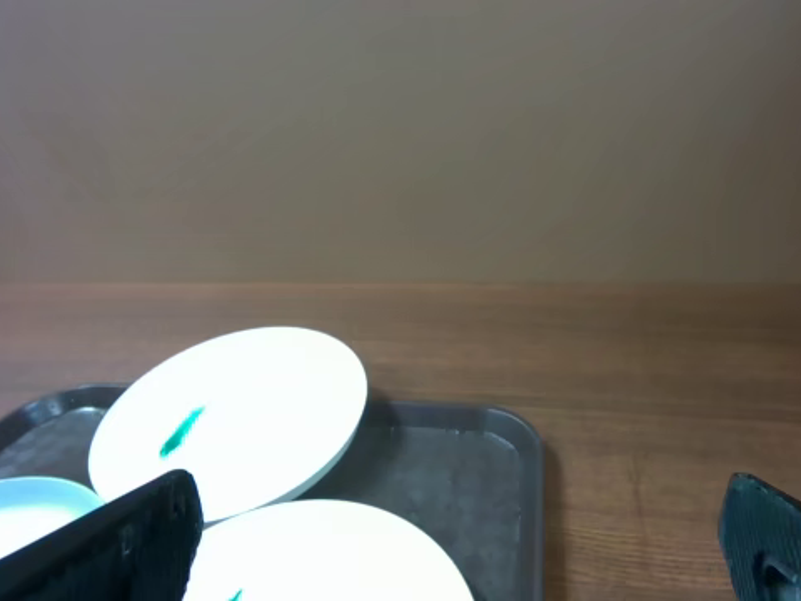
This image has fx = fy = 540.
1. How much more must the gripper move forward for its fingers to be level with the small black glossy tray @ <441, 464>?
21.2 centimeters
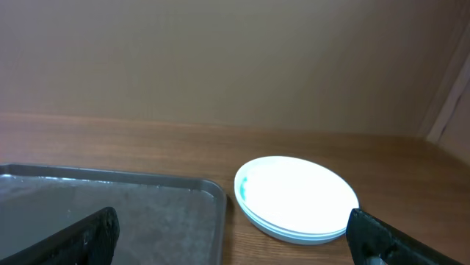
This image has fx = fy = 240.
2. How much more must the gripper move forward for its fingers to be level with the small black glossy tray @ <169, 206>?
20.2 centimeters
